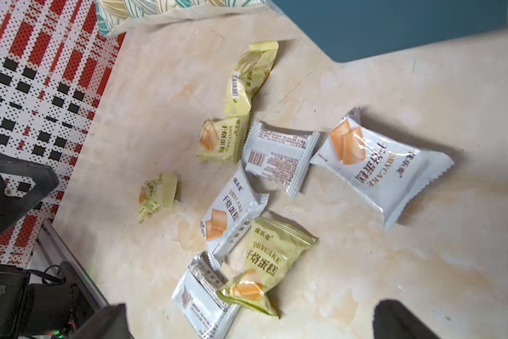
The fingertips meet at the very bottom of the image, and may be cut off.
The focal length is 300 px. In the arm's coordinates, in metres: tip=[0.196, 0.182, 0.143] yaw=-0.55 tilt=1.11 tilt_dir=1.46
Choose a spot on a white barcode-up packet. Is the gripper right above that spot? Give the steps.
White barcode-up packet: pixel (275, 155)
Where the gripper would land: (393, 328)
Error right in the image ~ -0.067 m
Error up in the image ~ 0.127 m
Image right, in the arm's axes = (cos(yaw), sin(yaw)) = (cos(-0.55), sin(-0.55)) = (0.853, -0.523)
Image up, in the arm's axes = (-sin(yaw), cos(yaw)) = (0.523, 0.853)
Move = error right * image right + error up * image up = -0.067 * (0.853, -0.523) + 0.127 * (0.523, 0.853) = (0.009, 0.143) m
Target = tip + move = (0.196, 0.182) + (0.009, 0.143) = (0.205, 0.325) m
Distance to move = sqrt(0.009**2 + 0.143**2) = 0.143 m
Lined up (within 0.02 m)? 0.143 >= 0.02, so no
